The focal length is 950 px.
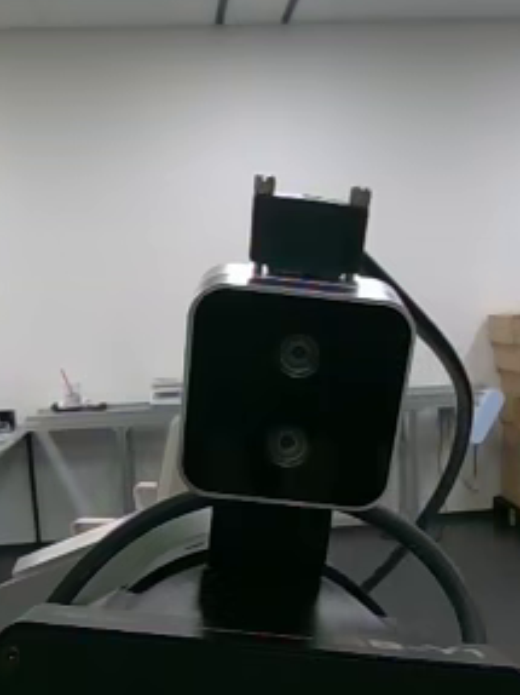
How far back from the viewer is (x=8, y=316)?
193.78 inches

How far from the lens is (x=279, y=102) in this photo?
5.103 metres

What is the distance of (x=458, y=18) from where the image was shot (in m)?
5.210

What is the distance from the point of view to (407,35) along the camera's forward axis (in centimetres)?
517.6

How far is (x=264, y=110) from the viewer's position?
5.095m

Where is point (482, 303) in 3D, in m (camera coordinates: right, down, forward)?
(1.173, -0.216, 5.099)

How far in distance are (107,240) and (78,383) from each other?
0.742m

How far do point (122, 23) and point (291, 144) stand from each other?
102.8 centimetres

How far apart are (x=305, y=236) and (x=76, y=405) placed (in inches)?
188.72

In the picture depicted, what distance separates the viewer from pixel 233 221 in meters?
5.044

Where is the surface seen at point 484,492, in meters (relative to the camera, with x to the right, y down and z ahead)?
(1.223, 0.794, 5.112)

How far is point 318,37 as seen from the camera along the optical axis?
5141 mm

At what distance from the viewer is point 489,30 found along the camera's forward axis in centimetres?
520.7

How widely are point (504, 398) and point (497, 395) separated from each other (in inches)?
4.28

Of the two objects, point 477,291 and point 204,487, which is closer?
point 204,487

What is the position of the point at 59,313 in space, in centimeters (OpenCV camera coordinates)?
(-102.4, -15.8, 494.8)

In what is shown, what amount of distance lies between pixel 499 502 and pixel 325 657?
202.24 inches

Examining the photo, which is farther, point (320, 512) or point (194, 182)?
point (194, 182)

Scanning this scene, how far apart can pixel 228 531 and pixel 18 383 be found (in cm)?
485.9

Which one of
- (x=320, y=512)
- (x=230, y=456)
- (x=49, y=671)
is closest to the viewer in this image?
(x=49, y=671)

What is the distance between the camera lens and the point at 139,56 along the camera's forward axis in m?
5.062

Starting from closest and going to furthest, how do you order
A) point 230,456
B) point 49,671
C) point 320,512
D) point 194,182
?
point 49,671, point 230,456, point 320,512, point 194,182
